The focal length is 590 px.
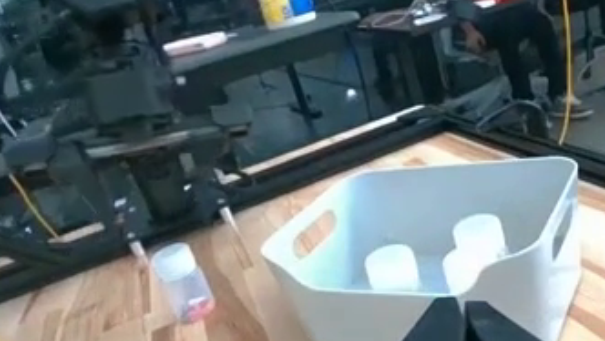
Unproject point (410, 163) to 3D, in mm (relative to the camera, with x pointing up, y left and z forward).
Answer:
(9, -143, 759)

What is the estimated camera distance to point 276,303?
1.674 ft

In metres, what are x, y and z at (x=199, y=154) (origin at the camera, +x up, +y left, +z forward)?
(0.012, 0.083, 0.523)

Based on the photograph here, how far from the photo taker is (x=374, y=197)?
48.8 cm

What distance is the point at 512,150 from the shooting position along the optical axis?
2.277 feet

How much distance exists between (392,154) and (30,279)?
0.474 meters

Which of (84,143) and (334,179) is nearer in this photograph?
(84,143)

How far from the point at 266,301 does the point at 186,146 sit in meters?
0.148

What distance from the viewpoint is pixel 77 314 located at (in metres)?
0.630

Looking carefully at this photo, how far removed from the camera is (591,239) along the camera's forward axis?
0.445 metres

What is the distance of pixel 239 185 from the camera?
838 millimetres

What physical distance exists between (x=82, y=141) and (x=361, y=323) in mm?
267

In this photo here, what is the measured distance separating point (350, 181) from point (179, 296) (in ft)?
0.602

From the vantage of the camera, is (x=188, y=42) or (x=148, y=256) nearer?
(x=148, y=256)

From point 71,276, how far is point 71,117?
0.309 m

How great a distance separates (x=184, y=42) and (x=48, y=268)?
938 millimetres

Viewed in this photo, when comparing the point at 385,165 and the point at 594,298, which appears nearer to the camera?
the point at 594,298

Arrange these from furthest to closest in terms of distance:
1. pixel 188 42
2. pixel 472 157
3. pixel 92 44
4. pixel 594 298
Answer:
1. pixel 188 42
2. pixel 472 157
3. pixel 92 44
4. pixel 594 298

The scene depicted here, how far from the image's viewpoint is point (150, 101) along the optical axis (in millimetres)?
492

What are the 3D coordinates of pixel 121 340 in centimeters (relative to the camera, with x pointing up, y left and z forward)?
(-15.1, 15.7, 54.6)

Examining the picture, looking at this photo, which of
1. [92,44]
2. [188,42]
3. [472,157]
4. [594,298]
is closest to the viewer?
[594,298]

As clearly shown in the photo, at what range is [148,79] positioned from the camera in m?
0.490

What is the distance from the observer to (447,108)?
87.9cm
